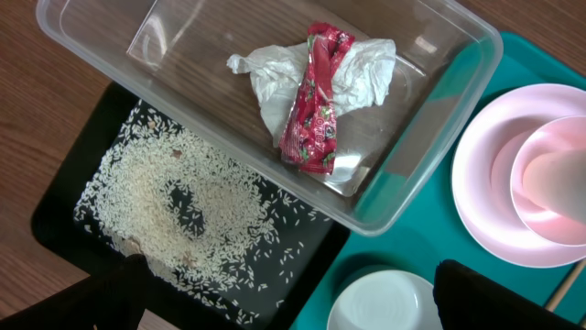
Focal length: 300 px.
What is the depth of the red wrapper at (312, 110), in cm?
26.8
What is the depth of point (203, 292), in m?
0.325
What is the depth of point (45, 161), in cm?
32.0
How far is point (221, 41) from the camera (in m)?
0.317
